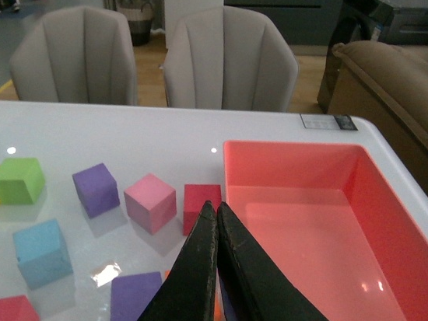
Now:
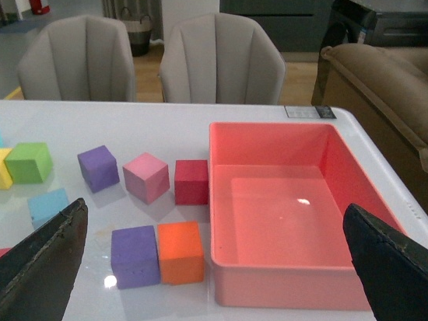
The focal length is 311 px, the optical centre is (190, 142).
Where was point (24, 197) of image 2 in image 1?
[11, 223]
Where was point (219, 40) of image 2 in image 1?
[228, 37]
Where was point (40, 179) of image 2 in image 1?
[31, 201]
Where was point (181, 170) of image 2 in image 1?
[191, 197]
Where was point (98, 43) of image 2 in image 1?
[97, 37]
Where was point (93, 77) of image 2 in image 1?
[91, 74]
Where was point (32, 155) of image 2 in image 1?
[21, 175]
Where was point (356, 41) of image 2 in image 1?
[369, 38]
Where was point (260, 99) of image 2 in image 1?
[270, 101]
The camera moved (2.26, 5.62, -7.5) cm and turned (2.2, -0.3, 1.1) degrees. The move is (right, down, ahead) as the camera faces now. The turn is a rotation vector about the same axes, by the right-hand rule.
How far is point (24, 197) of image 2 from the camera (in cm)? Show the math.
Match in image 1: (11, 223)
Lens distortion: small
Corrected for the turn = (11, 223) rotated by (-2.2, 0.3, -1.1) degrees = (13, 239)
Disparity in y = 239 - 197 = 42 px
Pixels from centre = 239 - 142 = 97 px
Depth = (focal length · move down - pixels from centre · move ahead) / disparity = (311 · 5.62 - 97 · (-7.5)) / 42 = (1747.82 - (-727.5)) / 42 = 2475.32 / 42 = 58.9 cm
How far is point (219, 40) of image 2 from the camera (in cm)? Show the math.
Match in image 1: (228, 37)
Lens distortion: small
Corrected for the turn = (228, 37) rotated by (-2.2, 0.3, -1.1) degrees = (227, 49)
Disparity in y = 49 - 40 = 9 px, too small to triangulate
Estimated depth ≈ 112.6 cm
